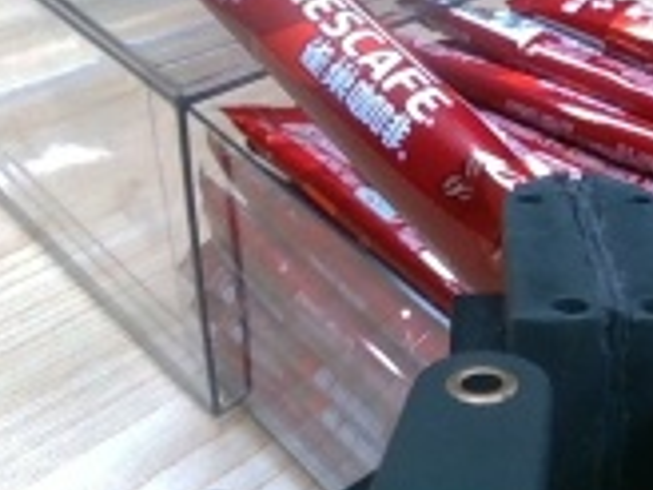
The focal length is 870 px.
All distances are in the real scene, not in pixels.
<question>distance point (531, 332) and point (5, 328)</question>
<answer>roughly 9.4 inches</answer>
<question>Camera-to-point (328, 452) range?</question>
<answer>roughly 8.9 inches</answer>
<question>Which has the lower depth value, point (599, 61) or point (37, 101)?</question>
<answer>point (599, 61)</answer>
